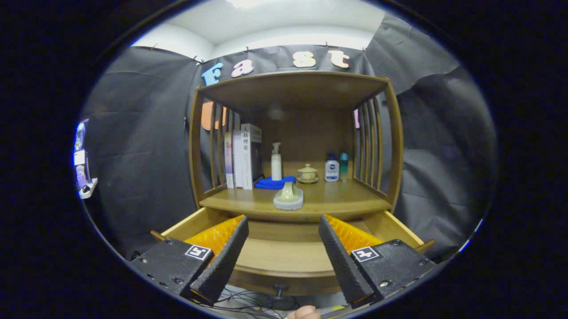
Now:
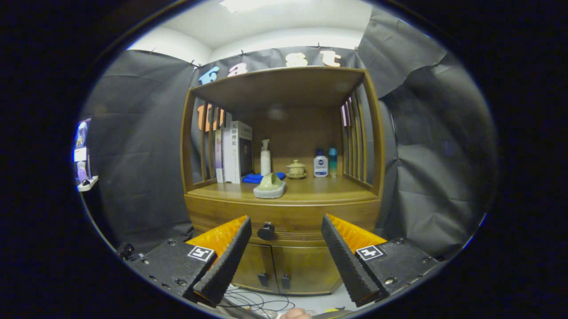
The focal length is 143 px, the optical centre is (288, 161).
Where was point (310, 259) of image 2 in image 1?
hidden
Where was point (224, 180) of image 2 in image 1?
[235, 186]
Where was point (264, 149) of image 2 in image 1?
[275, 153]
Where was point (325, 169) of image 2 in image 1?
[336, 174]
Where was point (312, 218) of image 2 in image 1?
hidden
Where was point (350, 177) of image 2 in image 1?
[361, 182]
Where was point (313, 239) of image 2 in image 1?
hidden
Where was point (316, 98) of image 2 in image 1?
[330, 102]
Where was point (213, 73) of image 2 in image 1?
[216, 70]
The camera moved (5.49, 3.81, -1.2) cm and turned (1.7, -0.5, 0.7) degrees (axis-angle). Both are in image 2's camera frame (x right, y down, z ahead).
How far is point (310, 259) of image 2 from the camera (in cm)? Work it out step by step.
Match in image 1: hidden, so can't triangulate
Depth by eye: about 29.9 cm
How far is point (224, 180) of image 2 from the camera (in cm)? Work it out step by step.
Match in image 1: (235, 186)
Lens distortion: too large to triangulate
Depth by eye: about 53.3 cm
